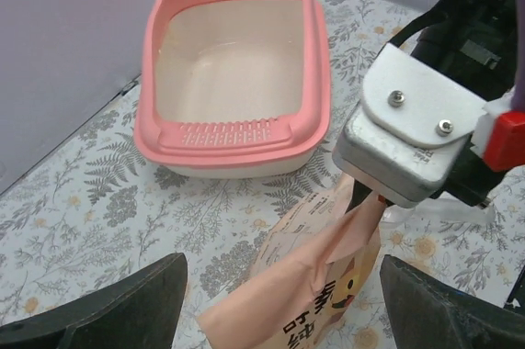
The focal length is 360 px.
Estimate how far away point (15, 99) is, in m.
0.556
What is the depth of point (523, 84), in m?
0.108
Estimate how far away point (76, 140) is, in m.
0.623
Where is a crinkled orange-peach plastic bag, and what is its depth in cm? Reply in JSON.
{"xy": [313, 264], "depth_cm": 18.1}
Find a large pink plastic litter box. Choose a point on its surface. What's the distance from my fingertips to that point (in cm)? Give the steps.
Where the fingertips would meet: pixel (283, 264), depth ~ 14.9 cm
Large pink plastic litter box: pixel (235, 97), depth ~ 63.6 cm
Forward = object depth - fingertip depth = 63.6 - 14.9 = 48.7 cm
Right of the fingertips ~ -8.9 cm
Down from the fingertips ~ -23.6 cm
Distance = sqrt(forward**2 + right**2 + down**2) = sqrt(48.7**2 + (-8.9)**2 + (-23.6)**2) = 54.8 cm
